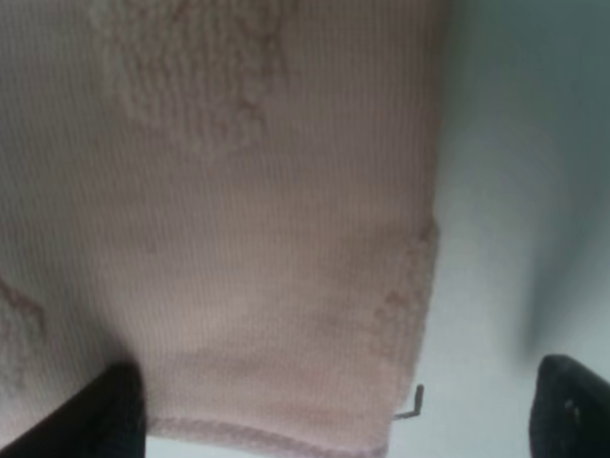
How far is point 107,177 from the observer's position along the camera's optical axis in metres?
0.103

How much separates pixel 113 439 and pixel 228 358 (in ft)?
0.086

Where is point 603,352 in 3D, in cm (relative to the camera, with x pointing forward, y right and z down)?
(12.9, 6.3, 2.6)

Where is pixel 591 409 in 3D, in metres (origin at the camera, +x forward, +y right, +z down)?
(0.098, 0.046, 0.029)

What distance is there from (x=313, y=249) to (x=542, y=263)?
1.74 inches

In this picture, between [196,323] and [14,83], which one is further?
[196,323]

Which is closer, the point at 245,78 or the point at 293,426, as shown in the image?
the point at 245,78

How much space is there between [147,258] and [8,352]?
0.033 metres

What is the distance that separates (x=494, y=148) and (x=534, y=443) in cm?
5.9

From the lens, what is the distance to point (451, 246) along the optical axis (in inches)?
4.49

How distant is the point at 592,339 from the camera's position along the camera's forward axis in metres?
0.127

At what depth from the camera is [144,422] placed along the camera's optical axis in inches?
4.81

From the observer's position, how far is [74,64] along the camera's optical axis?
0.094 meters

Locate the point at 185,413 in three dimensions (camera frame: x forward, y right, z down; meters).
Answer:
(0.127, -0.025, 0.038)

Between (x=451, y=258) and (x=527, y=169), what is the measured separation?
21mm

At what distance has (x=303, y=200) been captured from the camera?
0.107 m

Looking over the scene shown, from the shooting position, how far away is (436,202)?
10.9 centimetres

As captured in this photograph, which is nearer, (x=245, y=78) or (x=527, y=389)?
(x=245, y=78)

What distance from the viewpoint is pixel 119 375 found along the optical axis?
11.3cm

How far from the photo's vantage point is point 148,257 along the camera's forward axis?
0.362 feet

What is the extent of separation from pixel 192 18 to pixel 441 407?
0.094 metres
